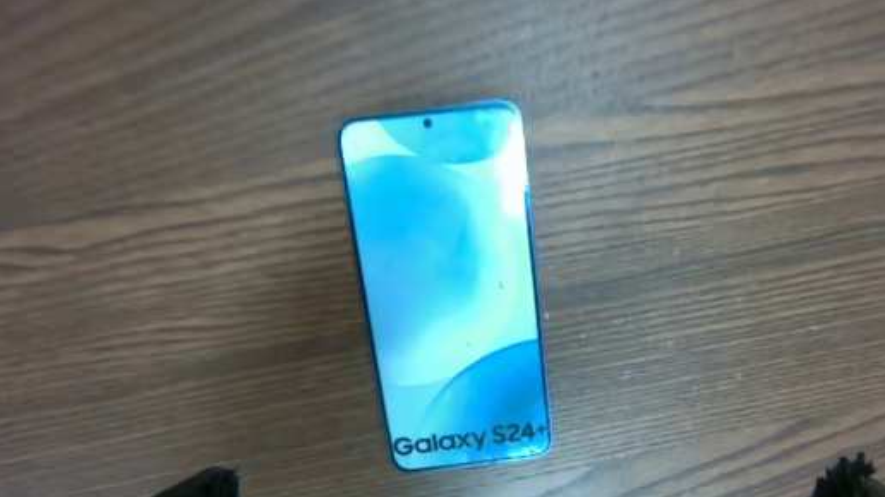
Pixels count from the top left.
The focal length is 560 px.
| the phone - width | 7 centimeters |
| object length the phone | 16 centimeters |
| the phone depth | 23 centimeters |
